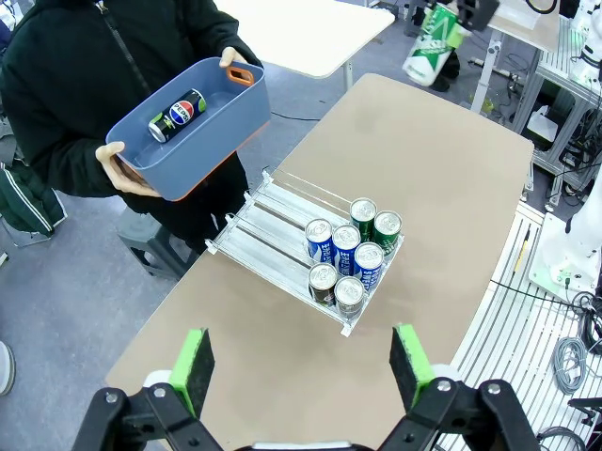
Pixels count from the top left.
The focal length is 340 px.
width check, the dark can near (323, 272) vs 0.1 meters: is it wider no
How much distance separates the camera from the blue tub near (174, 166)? 52.8 centimeters
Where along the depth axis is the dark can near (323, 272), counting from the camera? 59.3 centimeters
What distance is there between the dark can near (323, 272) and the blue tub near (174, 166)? 31.4 centimeters
